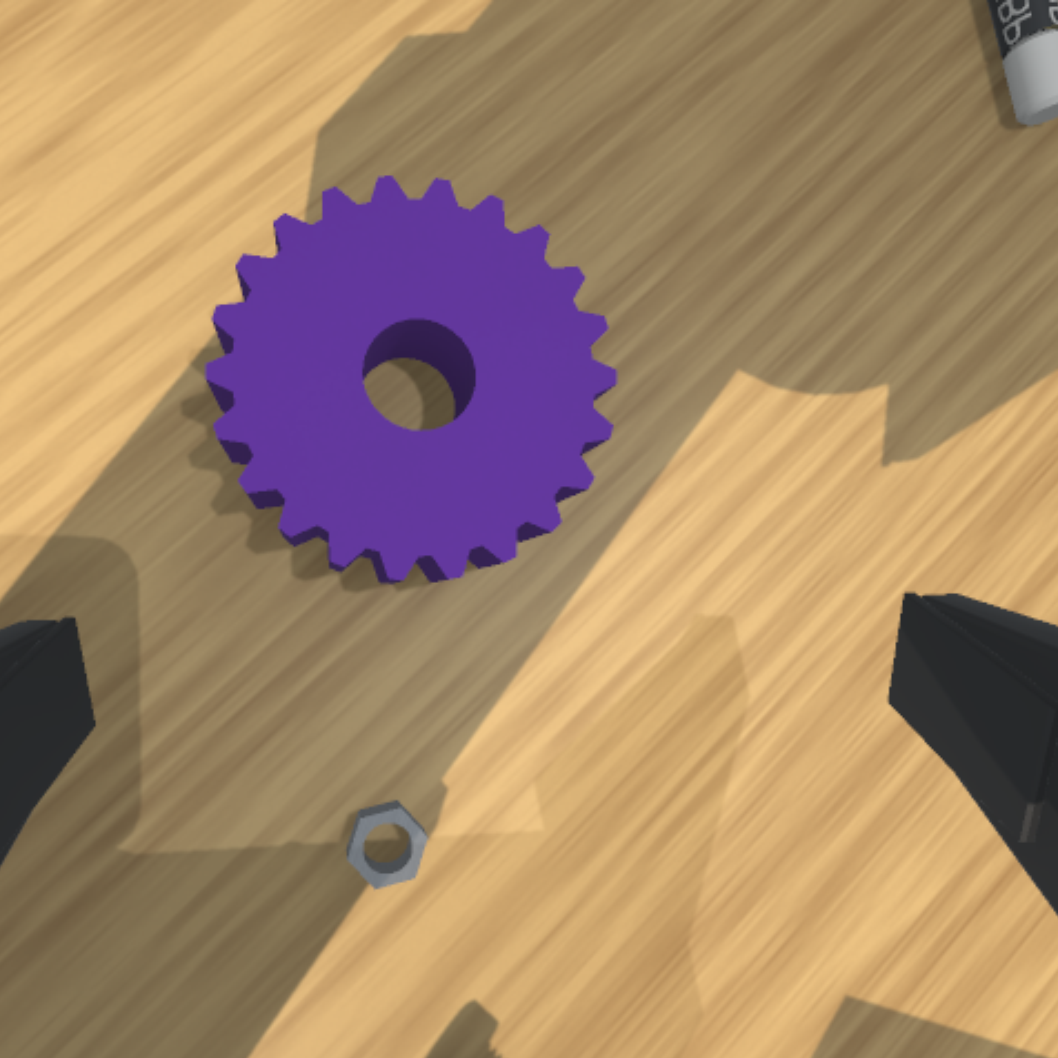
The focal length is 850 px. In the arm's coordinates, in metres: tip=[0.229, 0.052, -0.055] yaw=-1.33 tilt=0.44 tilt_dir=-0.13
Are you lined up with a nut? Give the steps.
Nut: pixel (398, 865)
Spot straight below the gripper: (456, 648)
Offset right in the image ≈ -0.009 m
Offset up in the image ≈ -0.030 m
Image right, in the arm's axes = (cos(yaw), sin(yaw)) = (cos(-1.33), sin(-1.33)) = (0.238, -0.971)
Image up, in the arm's axes = (-sin(yaw), cos(yaw)) = (0.971, 0.238)
Move = offset right · image right + offset up · image up = -0.009 · (0.238, -0.971) + (-0.030) · (0.971, 0.238) = (-0.031, 0.002) m
New position = tip + move = (0.229, 0.052) + (-0.031, 0.002) = (0.198, 0.054) m
Length of the move = √((-0.031)² + 0.002²) = 0.031 m
Lined up (within 0.02 m)? 0.031 ≥ 0.02, so no
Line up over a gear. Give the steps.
Gear: pixel (441, 318)
Spot straight below the gripper: (456, 648)
Offset right in the image ≈ -0.004 m
Offset up in the image ≈ 0.043 m
Image right, in the arm's axes = (cos(yaw), sin(yaw)) = (cos(-1.33), sin(-1.33)) = (0.238, -0.971)
Image up, in the arm's axes = (-sin(yaw), cos(yaw)) = (0.971, 0.238)
Move = offset right · image right + offset up · image up = -0.004 · (0.238, -0.971) + 0.043 · (0.971, 0.238) = (0.041, 0.014) m
New position = tip + move = (0.229, 0.052) + (0.041, 0.014) = (0.270, 0.066) m
Length of the move = √(0.041² + 0.014²) = 0.043 m
Lined up before the move (within 0.02 m)? 0.043 ≥ 0.02, so no
